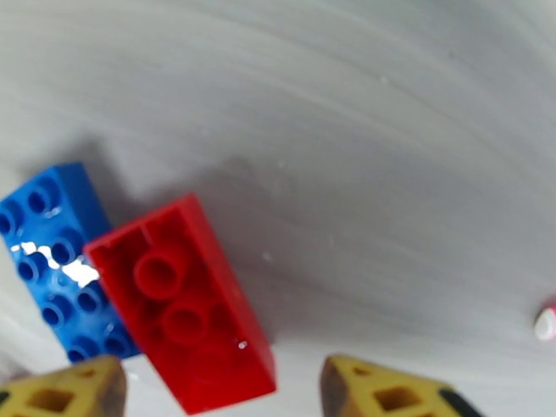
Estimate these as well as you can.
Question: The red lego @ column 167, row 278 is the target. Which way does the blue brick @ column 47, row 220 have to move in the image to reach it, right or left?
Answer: Right.

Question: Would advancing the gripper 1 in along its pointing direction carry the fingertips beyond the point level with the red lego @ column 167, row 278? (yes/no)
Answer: Yes.

